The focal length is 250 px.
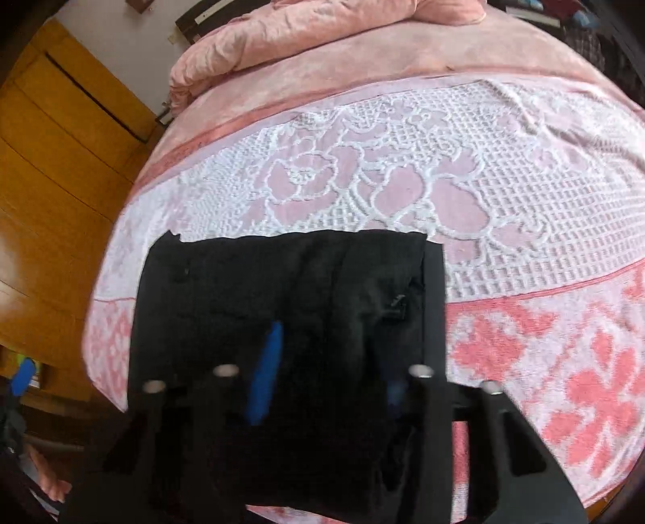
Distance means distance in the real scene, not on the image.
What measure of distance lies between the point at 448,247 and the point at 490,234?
0.134 ft

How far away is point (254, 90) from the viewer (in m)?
0.53

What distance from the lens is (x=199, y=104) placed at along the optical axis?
75.0cm

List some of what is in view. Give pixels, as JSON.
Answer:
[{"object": "pants", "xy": [281, 302]}]

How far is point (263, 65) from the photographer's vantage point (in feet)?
2.13

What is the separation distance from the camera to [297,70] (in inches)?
19.12

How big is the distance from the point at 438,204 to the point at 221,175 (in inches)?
13.36

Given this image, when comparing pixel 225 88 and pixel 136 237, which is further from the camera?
pixel 225 88

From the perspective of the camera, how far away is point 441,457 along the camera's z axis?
42 millimetres

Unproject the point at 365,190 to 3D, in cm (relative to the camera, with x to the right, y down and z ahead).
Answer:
(4.2, -7.6, 24.2)

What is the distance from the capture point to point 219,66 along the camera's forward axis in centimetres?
65.5

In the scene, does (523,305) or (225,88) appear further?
(225,88)

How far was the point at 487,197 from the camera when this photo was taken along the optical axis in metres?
0.18

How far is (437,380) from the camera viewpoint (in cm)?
7.3

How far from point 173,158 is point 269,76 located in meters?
0.36

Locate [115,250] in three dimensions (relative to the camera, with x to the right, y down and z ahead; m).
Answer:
(-0.582, -0.041, 0.506)

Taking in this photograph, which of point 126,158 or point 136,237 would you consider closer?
point 136,237

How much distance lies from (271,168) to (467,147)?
9.87 inches
